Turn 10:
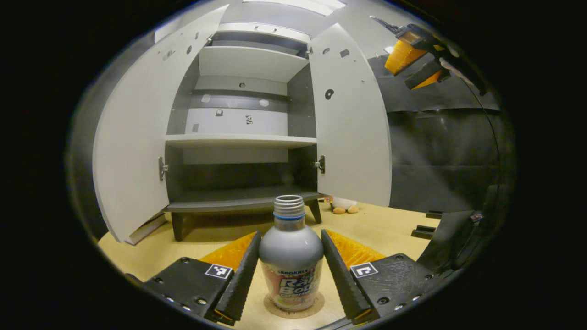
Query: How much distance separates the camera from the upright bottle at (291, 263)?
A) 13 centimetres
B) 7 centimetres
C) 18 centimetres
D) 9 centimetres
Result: D
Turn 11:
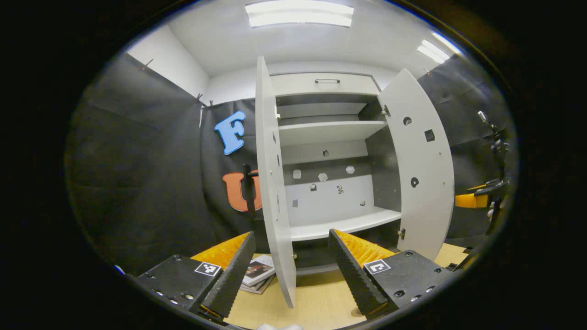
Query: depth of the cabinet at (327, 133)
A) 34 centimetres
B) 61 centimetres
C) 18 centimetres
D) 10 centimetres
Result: B
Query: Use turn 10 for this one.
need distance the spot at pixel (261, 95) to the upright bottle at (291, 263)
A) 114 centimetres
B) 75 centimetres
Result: B
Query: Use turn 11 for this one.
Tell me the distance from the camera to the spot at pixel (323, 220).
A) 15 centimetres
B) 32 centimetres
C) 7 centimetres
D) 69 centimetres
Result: D
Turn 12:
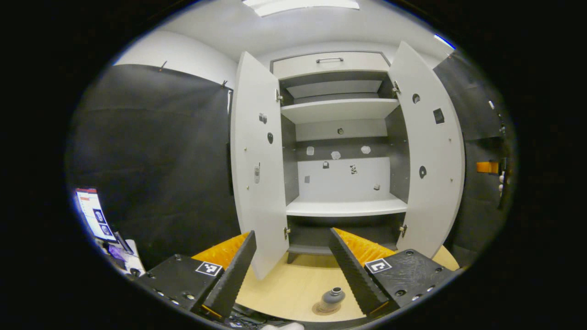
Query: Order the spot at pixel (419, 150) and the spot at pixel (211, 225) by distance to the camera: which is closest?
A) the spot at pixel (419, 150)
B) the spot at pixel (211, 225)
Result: A
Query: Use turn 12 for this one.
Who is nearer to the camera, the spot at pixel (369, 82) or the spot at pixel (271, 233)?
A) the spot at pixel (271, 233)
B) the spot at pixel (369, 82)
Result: A
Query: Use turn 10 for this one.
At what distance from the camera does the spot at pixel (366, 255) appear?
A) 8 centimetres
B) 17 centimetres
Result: A
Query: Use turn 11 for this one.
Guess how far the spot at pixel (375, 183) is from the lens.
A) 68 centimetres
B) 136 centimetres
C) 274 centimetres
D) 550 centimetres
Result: A
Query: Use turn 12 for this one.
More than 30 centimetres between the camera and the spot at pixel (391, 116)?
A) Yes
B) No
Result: A
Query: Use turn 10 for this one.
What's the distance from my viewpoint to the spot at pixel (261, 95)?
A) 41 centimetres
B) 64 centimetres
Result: B
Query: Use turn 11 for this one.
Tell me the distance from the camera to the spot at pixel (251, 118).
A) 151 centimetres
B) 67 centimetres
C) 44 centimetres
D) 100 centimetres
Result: D
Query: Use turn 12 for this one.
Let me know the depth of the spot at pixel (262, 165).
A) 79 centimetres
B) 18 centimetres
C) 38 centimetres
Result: C
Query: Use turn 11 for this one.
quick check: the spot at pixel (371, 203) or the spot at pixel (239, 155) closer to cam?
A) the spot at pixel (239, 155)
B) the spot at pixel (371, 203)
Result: B
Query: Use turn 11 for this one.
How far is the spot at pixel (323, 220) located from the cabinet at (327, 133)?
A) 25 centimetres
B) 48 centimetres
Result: B
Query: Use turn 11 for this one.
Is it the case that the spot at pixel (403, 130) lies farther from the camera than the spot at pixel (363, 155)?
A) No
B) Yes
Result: A
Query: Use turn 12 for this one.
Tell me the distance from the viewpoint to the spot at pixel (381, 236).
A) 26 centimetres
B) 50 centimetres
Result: B
